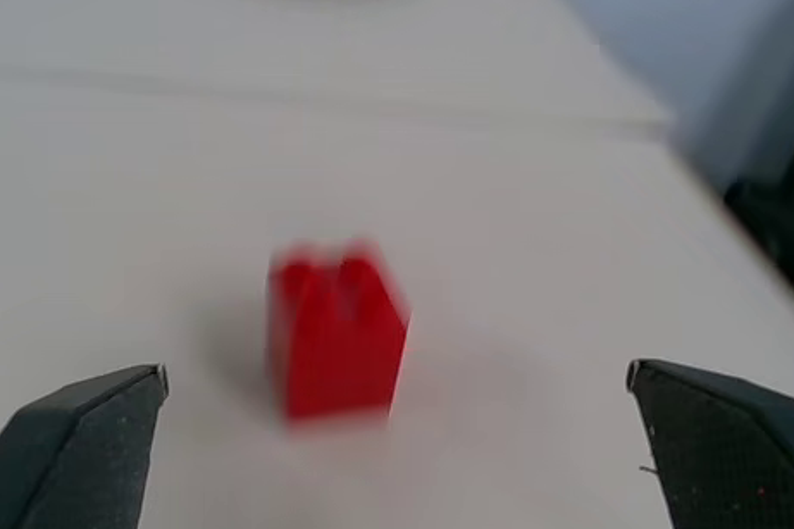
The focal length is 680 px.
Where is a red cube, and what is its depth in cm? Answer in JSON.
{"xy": [338, 323], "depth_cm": 16.9}
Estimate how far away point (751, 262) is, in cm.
29.9
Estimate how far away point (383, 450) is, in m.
0.189
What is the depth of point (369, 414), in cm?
19.1
